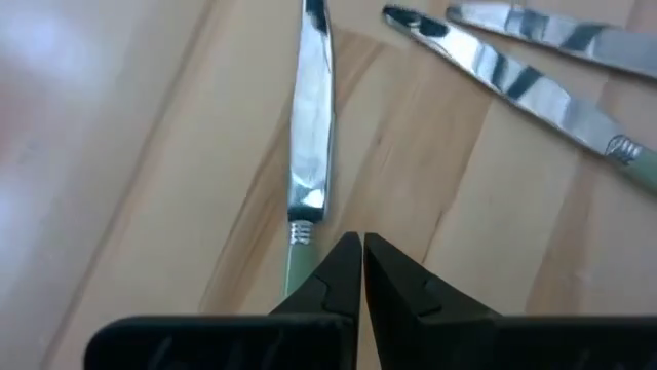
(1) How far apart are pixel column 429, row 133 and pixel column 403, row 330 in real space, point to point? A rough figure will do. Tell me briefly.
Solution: It comes to 0.10 meters.
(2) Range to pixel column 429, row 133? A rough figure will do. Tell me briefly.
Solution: Approximately 0.15 meters.
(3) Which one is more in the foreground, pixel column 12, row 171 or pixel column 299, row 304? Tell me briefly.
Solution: I'd say pixel column 299, row 304.
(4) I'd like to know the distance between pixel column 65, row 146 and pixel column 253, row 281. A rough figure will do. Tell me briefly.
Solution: About 0.11 meters.
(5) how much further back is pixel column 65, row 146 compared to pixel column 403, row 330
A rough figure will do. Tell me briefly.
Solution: 0.09 meters more distance.
